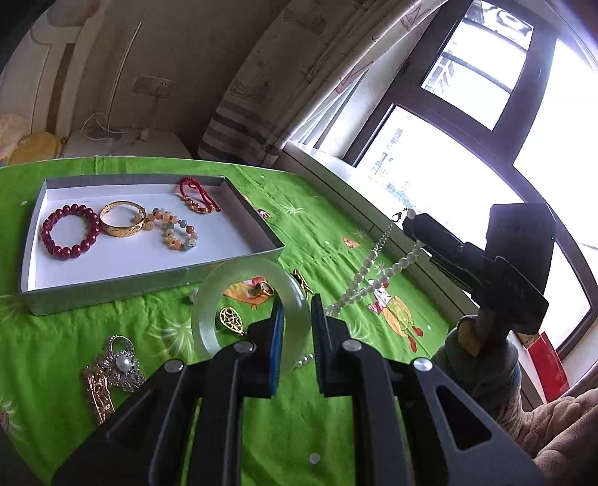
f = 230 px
Could you estimate how far pixel (142,285) is from the camera (centimetres)? Format: JSON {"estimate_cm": 15.9}
Could you estimate how far the grey tray @ (112,288) is from the camera (centimetres)? Format: JSON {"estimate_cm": 13.5}
Could you estimate how far the silver pearl brooch @ (120,364) is from the camera (centimetres)? Format: JSON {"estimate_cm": 10.7}
Could you estimate how far the gold filigree pendant @ (232,319) is from the camera (centimetres)? Format: JSON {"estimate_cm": 20.0}
Could you estimate how far pixel (113,177) is from the camera (centimetres)? Format: JSON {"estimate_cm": 21.5}
